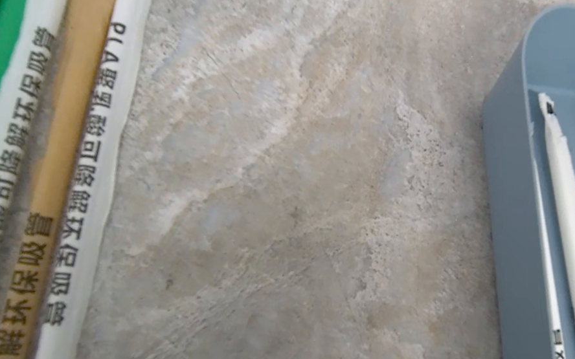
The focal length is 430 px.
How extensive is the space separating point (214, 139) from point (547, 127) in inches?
4.99

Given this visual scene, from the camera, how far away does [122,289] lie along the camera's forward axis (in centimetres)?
14.6

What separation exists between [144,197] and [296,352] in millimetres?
67

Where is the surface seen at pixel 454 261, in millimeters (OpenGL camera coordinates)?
(62, -29, -152)

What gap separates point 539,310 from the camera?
114 mm

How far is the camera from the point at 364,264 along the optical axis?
15.1cm

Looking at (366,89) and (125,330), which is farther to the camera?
(366,89)

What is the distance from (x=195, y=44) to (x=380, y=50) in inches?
2.68

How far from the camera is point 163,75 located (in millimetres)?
166

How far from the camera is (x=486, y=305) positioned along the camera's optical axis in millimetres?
148

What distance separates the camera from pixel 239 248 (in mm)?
150

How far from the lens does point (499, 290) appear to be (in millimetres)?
143

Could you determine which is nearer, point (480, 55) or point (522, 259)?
point (522, 259)

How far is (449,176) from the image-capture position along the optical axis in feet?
0.527

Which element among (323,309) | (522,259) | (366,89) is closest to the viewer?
(522,259)

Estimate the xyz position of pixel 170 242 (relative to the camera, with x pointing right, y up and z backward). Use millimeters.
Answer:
(-35, -19, -150)

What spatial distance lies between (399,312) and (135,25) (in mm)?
129

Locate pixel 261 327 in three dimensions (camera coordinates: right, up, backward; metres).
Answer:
(-0.007, -0.045, -0.144)

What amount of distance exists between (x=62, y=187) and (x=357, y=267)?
0.093 metres

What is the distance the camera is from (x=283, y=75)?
168mm

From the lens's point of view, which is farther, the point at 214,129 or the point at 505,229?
the point at 214,129

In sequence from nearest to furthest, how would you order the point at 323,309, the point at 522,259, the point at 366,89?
the point at 522,259 → the point at 323,309 → the point at 366,89

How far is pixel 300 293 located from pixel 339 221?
1.05 inches
